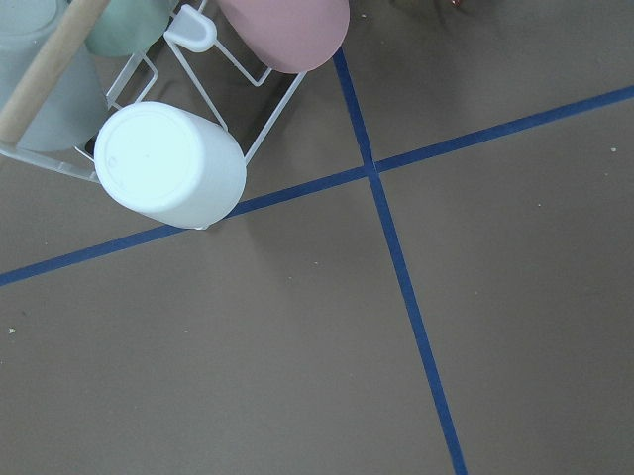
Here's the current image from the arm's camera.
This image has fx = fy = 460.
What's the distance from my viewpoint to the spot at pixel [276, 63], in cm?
32.5 centimetres.
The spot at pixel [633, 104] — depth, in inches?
15.0 inches.
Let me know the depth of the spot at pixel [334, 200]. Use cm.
39.3 centimetres.
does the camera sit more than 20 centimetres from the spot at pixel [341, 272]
Yes.
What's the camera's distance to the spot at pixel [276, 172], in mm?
395 millimetres.
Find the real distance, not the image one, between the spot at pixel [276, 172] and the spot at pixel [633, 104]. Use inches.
11.9 inches.
